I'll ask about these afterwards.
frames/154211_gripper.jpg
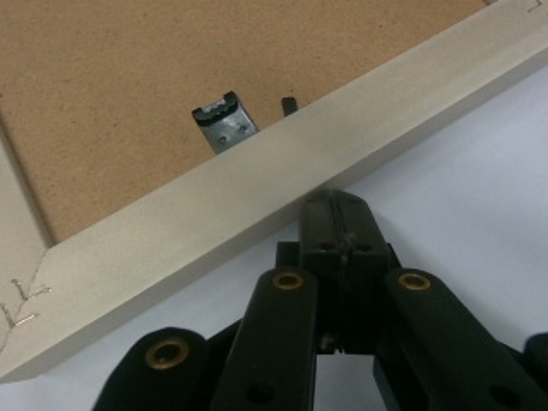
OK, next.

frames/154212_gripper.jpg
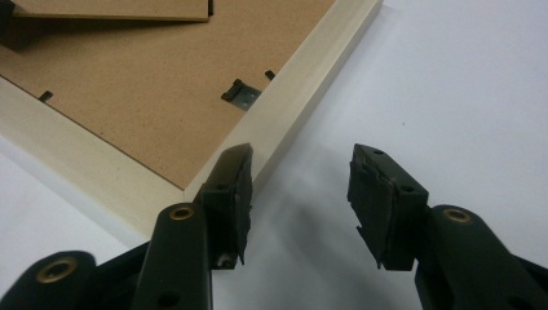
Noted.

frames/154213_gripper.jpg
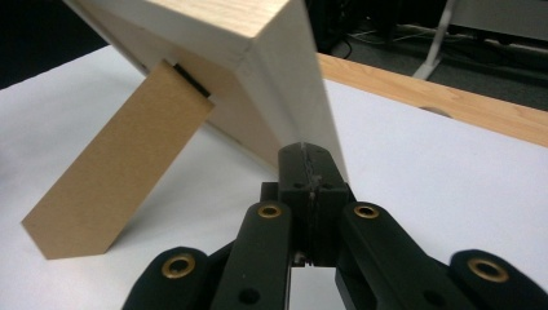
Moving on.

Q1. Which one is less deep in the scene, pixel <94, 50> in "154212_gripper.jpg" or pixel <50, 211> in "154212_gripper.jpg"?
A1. pixel <50, 211> in "154212_gripper.jpg"

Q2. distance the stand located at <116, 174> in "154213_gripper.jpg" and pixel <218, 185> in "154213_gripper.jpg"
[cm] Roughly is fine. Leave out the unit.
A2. 10

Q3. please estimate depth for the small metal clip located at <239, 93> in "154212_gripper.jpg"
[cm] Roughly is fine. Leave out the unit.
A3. 15

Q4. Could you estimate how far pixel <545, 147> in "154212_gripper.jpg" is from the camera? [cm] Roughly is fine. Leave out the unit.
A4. 14

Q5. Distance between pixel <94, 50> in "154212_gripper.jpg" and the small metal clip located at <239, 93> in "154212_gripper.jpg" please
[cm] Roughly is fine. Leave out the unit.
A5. 10

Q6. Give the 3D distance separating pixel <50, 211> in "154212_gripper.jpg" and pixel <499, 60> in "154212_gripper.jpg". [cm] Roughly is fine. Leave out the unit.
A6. 26

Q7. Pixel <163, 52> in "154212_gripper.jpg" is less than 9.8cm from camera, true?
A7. No.

